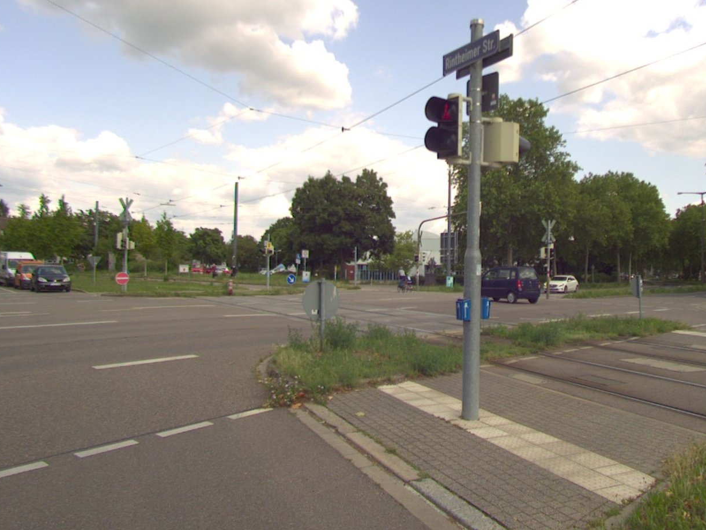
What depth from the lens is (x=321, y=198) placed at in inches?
2471

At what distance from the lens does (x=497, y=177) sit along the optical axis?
48966 mm

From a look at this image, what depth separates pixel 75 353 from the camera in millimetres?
9743

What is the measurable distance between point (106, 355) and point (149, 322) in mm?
6188

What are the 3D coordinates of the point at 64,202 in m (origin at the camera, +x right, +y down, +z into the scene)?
(-22.72, -4.83, 48.02)

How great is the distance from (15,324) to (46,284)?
880 inches

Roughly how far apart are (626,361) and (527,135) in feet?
17.4

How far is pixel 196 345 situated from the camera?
421 inches

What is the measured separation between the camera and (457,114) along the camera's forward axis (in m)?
5.08

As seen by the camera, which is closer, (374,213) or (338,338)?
(338,338)

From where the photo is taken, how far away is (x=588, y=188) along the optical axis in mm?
70970

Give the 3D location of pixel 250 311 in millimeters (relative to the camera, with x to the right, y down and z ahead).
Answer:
(-3492, 1569, 20393)

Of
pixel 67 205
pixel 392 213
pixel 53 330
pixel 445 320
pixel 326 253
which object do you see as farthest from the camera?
pixel 326 253

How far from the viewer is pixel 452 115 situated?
5.21 m

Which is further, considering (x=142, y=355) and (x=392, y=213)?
(x=392, y=213)

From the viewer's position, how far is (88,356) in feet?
31.4

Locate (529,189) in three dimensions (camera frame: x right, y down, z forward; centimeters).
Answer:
(1604, -665, 5069)

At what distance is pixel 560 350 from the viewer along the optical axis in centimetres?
1038

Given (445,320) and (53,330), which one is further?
(445,320)

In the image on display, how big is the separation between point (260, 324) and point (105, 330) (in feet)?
11.6

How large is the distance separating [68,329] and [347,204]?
4959cm

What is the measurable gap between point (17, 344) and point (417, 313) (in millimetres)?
12504

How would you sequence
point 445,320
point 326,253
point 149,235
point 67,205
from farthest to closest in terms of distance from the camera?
point 326,253 → point 149,235 → point 67,205 → point 445,320
